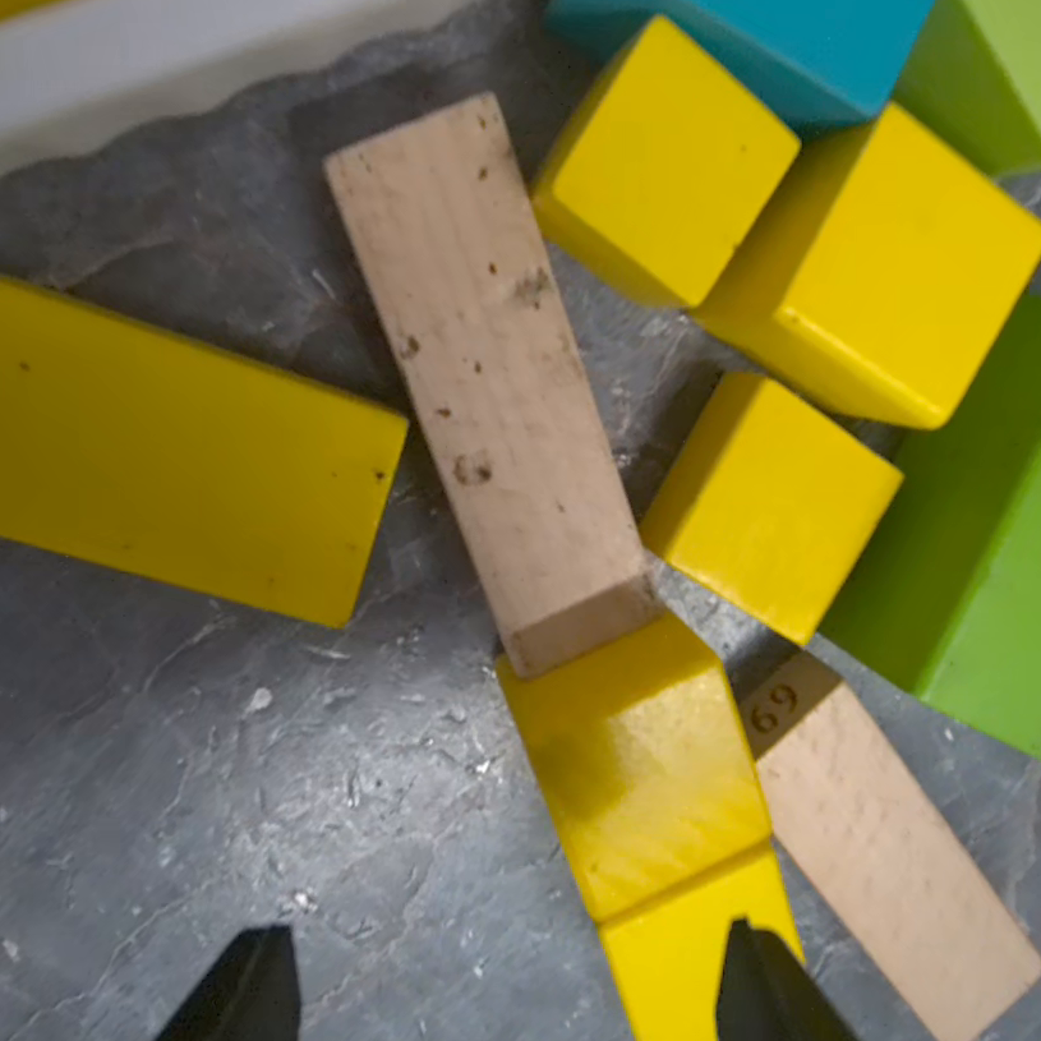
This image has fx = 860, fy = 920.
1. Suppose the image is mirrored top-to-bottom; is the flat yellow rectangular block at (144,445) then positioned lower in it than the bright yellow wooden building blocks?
Yes
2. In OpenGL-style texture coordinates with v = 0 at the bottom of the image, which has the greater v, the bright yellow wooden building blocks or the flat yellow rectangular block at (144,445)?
The flat yellow rectangular block
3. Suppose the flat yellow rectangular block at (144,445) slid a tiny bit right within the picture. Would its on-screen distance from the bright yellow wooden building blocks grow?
No
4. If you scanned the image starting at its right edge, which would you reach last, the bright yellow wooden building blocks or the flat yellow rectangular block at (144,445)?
The flat yellow rectangular block
